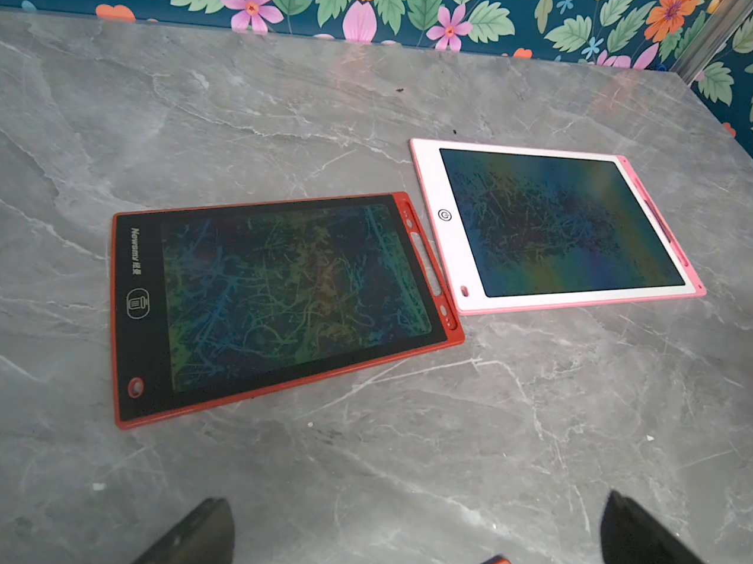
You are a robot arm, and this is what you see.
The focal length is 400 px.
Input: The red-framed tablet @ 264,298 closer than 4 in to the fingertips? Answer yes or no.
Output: No.
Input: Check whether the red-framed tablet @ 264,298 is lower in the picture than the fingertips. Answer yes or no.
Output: No.
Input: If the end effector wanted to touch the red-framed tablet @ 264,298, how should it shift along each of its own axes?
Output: Left 4.5 in, down 1.6 in, forward 7.1 in.
